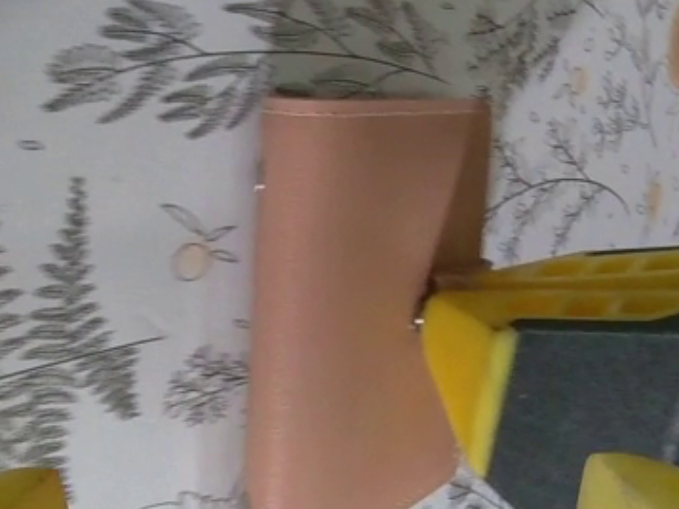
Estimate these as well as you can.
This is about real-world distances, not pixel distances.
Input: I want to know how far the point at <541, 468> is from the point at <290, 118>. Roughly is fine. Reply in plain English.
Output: The straight-line distance between the point at <541, 468> and the point at <290, 118> is 8 centimetres.
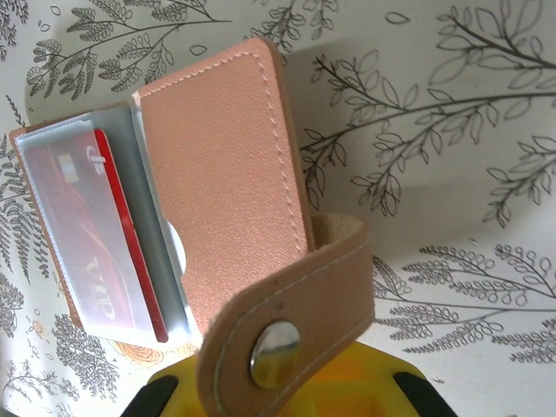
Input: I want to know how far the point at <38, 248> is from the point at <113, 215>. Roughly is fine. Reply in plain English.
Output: The straight-line distance between the point at <38, 248> and the point at <113, 215> is 10 centimetres.
